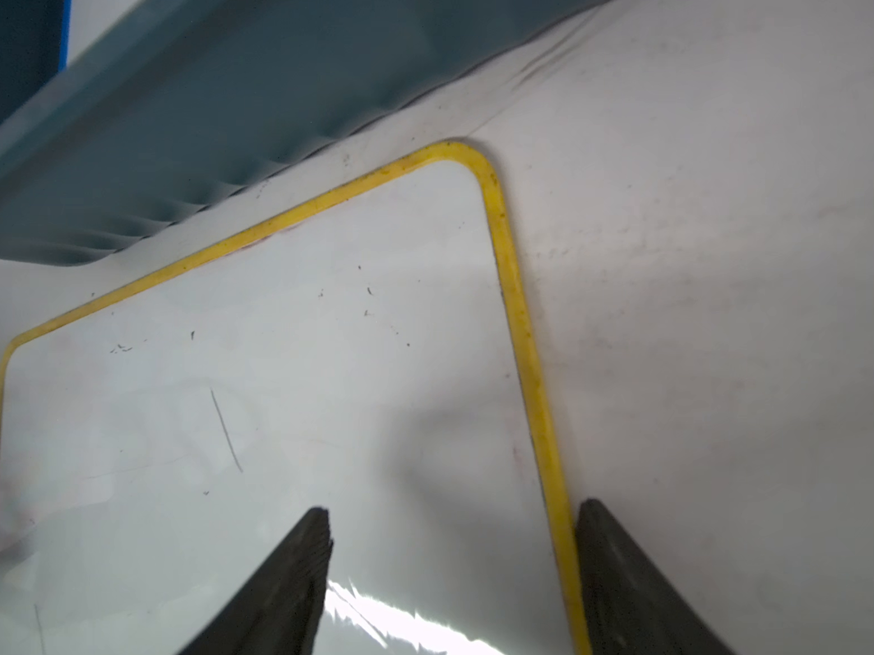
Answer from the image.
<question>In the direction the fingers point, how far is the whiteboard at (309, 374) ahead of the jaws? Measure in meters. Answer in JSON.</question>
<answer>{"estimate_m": 0.054}</answer>
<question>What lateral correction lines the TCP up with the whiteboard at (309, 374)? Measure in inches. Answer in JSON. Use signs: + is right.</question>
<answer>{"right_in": -2.1}</answer>
